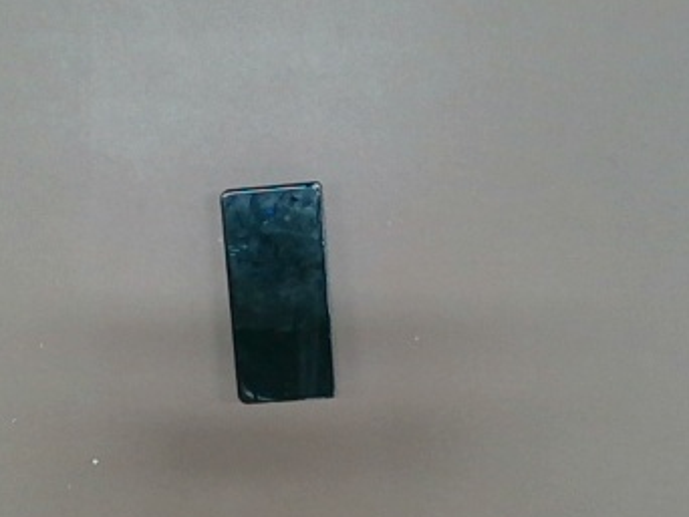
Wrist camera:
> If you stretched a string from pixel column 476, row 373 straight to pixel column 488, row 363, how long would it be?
1.1 centimetres
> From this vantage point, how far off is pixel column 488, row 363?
58.9 centimetres
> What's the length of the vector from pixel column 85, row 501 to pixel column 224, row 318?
18.0 centimetres
